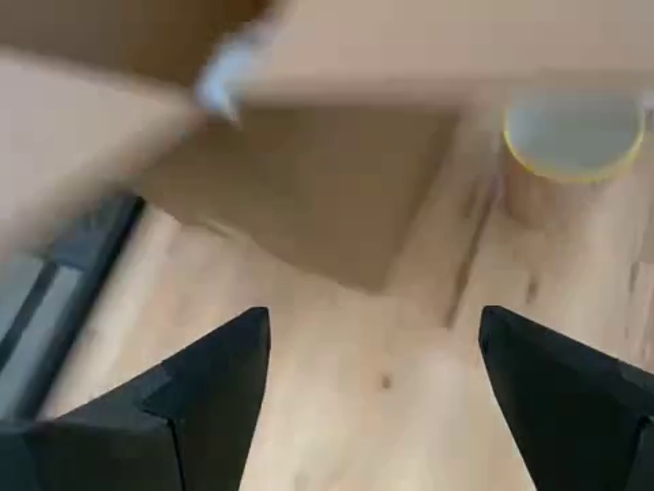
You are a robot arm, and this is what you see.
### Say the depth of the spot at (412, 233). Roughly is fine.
16 inches, roughly.

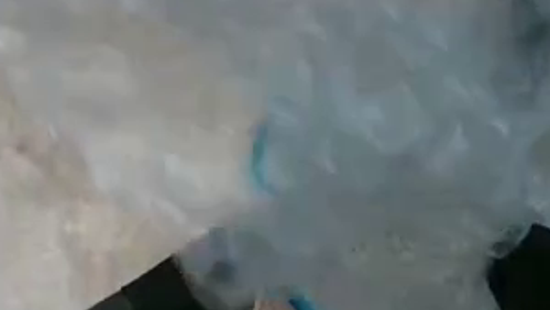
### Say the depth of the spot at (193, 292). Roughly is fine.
3 inches, roughly.

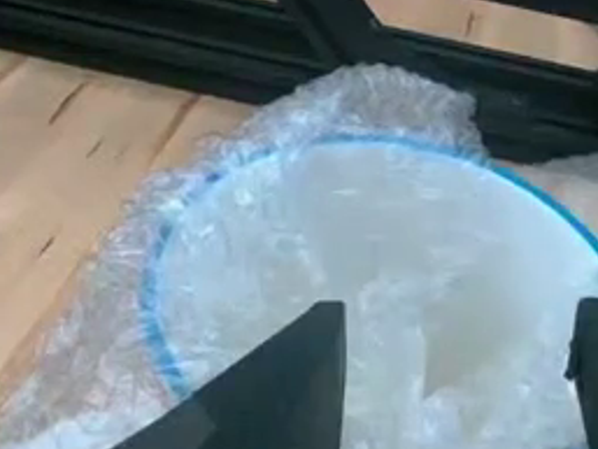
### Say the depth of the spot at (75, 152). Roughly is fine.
13 inches, roughly.

